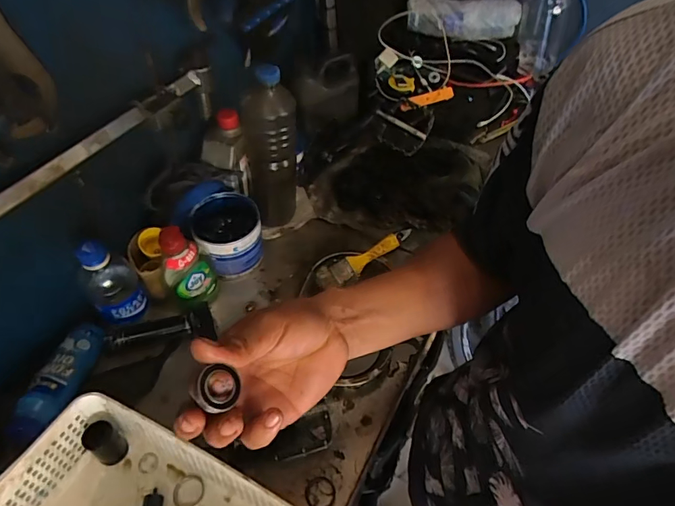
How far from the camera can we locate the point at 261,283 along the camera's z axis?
669 mm

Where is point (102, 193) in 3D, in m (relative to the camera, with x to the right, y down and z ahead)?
(-0.286, -0.072, 0.520)

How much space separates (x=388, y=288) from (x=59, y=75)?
458mm

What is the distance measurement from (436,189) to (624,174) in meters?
0.505

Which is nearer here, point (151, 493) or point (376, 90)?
point (151, 493)

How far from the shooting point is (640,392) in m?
0.211

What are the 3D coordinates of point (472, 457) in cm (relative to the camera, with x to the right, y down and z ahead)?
(14.7, 22.2, 46.6)

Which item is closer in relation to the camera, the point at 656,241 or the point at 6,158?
the point at 656,241

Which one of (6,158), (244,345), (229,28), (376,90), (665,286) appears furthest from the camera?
(376,90)

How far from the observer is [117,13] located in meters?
0.457

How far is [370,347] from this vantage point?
37.4 cm

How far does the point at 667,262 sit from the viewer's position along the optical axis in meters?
0.194

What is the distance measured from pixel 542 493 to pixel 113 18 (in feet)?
1.972

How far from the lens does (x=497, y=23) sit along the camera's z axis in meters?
0.943

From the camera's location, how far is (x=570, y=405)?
0.251 metres

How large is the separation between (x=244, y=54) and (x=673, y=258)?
2.050 feet

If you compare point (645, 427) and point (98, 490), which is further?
point (98, 490)

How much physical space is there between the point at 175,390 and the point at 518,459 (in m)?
0.414

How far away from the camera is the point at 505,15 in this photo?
3.029 feet

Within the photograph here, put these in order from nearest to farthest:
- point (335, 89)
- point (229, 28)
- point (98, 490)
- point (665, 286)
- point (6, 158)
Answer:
point (665, 286)
point (6, 158)
point (98, 490)
point (229, 28)
point (335, 89)

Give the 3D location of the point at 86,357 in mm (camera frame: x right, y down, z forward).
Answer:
(-314, 132, 536)

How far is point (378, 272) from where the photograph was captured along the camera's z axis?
0.678 meters

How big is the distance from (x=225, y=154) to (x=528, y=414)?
52.5 centimetres
